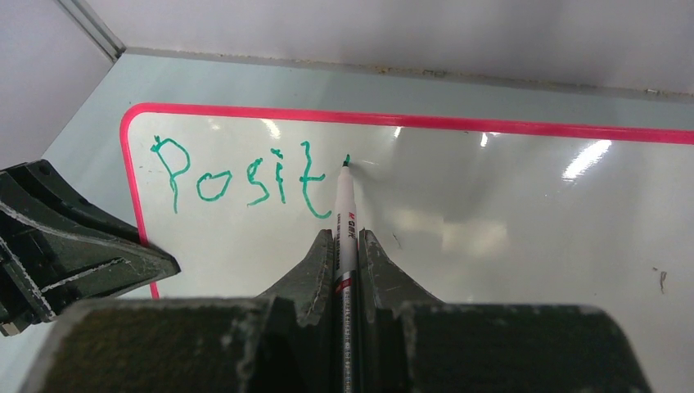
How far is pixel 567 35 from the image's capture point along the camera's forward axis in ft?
1.381

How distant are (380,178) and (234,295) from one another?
5.35 inches

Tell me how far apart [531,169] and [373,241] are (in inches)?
3.71

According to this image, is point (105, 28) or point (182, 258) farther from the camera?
point (105, 28)

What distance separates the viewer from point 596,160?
160 millimetres

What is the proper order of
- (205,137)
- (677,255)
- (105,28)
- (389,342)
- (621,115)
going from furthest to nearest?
1. (105,28)
2. (621,115)
3. (205,137)
4. (677,255)
5. (389,342)

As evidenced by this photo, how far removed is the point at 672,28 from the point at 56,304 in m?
0.624

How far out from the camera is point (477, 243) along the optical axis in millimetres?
187

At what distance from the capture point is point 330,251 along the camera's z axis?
11.3 cm

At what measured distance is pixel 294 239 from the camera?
21.7cm

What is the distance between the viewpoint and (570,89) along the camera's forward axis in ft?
1.545

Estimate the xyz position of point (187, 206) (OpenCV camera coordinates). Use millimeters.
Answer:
(-106, 6, 229)

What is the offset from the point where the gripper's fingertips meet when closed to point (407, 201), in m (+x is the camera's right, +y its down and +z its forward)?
(0.032, -0.015, 0.040)

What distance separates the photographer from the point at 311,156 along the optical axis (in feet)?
0.645

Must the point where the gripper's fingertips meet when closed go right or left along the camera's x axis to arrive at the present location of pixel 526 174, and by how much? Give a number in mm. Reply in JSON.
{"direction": "right", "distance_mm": 86}

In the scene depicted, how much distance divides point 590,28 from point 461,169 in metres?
0.370

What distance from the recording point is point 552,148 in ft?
0.536

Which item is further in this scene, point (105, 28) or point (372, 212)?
point (105, 28)

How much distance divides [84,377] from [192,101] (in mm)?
611

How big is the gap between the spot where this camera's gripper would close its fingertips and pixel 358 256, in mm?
39

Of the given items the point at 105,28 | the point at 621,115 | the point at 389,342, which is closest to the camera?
the point at 389,342

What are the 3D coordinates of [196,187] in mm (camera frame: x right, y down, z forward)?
(-97, -6, 222)

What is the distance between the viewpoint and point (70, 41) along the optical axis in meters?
0.632

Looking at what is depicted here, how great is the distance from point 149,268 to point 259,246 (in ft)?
0.281

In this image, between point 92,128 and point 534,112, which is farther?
point 92,128

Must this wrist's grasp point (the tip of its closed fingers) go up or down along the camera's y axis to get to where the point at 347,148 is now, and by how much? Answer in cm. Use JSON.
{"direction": "up", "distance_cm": 4.4}

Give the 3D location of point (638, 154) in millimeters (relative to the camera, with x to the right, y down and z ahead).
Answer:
(129, -20, 155)
